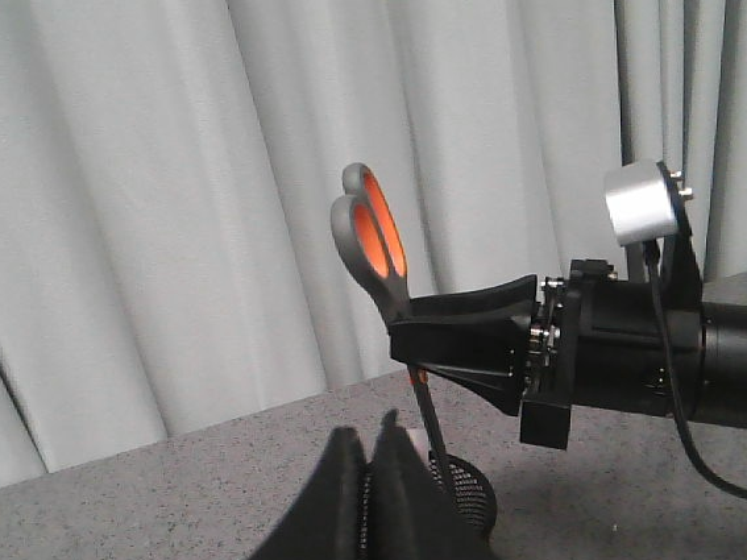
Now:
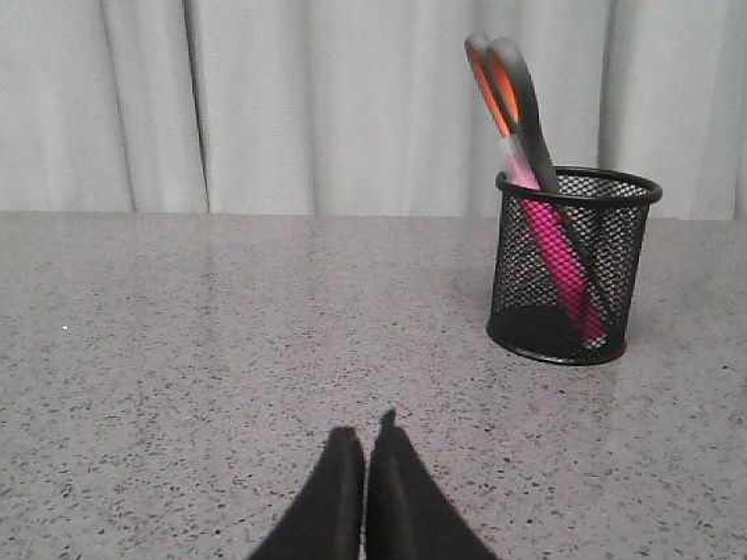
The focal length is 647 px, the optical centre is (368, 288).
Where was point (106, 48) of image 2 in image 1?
out of view
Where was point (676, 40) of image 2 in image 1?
[481, 187]
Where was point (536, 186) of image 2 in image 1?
hidden
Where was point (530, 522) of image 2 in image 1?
out of view
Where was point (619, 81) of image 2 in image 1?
[439, 227]
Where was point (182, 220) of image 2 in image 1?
[16, 501]
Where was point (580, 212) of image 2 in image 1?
out of view
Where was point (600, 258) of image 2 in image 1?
out of view
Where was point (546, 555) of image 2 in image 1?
out of view
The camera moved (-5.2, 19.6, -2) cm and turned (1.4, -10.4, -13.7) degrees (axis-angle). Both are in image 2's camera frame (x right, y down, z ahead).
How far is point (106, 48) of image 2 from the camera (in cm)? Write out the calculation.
Match in image 1: out of view, so can't triangulate
Depth: about 59.3 cm
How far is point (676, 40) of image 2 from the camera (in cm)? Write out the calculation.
Match in image 1: (481, 187)
Lens distortion: small
Without the rotation = (481, 187) rotated by (-1.4, 10.4, 13.7) degrees = (626, 244)
Parallax in y = 244 - 40 = 204 px
Pixels from centre = 244 - 288 = -44 px
Depth = (focal length * move down - pixels from centre * move ahead) / parallax = (647 * 19.6 - (-44) * (-2)) / 204 = (12681.2 - 88) / 204 = 12593.2 / 204 = 61.7 cm
